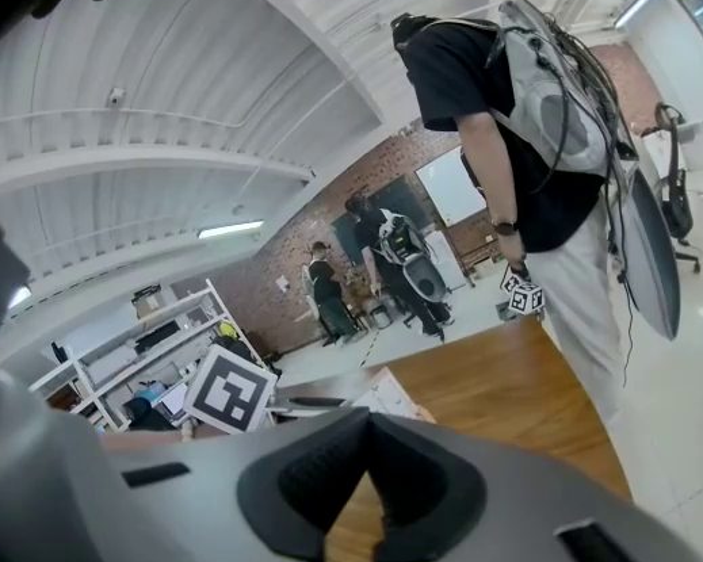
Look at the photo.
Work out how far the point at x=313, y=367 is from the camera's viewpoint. 303 cm
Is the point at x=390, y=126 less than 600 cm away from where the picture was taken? yep
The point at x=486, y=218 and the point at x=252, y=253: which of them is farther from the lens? the point at x=252, y=253
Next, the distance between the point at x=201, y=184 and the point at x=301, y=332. 336 cm
